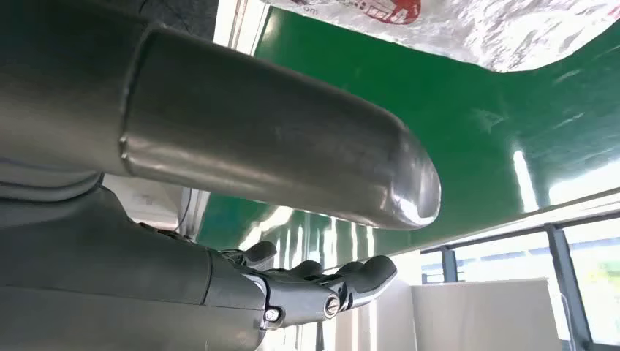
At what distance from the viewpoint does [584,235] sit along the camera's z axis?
2514 mm

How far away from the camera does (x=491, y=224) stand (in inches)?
34.72

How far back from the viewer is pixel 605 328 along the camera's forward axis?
2301 millimetres

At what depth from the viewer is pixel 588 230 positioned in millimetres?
2499

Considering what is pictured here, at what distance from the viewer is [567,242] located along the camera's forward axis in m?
2.601

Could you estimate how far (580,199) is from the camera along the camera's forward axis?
2.287 feet

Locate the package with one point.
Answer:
(467, 25)
